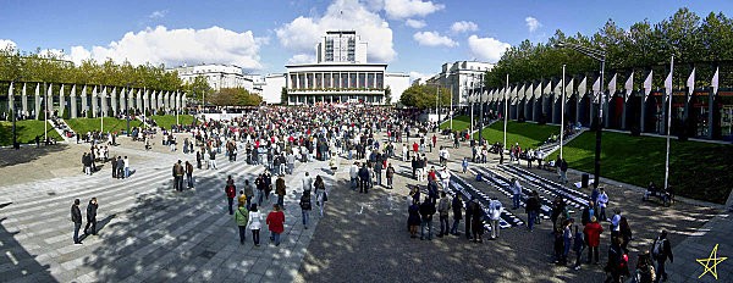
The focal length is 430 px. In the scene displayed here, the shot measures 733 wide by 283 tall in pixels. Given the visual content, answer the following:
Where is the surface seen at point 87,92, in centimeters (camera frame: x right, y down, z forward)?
(-3627, -643, 5625)

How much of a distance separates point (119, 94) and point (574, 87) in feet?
201

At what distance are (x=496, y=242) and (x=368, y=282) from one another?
469 centimetres

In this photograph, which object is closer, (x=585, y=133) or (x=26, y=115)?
(x=585, y=133)

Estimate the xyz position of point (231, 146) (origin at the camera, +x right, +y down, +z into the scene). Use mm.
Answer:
(-8951, 365, 28703)

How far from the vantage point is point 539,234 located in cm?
1328

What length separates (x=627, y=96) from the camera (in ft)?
102

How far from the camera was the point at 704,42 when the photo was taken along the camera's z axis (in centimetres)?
3722

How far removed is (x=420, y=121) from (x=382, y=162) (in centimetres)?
4929

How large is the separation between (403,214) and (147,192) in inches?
456

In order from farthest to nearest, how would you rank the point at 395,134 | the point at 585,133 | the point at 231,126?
the point at 231,126, the point at 395,134, the point at 585,133

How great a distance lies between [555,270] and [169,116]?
68471 millimetres

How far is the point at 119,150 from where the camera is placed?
33938 mm

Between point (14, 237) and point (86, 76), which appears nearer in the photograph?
point (14, 237)

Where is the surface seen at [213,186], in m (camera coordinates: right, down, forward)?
(-7.30, 2.12, 20.62)

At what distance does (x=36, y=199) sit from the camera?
17.5 meters

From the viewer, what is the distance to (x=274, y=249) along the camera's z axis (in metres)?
11.9

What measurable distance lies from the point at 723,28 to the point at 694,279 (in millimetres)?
36610

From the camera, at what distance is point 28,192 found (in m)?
18.9

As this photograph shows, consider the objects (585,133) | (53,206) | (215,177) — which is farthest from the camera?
(585,133)

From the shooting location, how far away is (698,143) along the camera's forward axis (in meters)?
23.5

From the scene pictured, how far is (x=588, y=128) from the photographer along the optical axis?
35.5 metres

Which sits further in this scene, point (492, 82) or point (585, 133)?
point (492, 82)
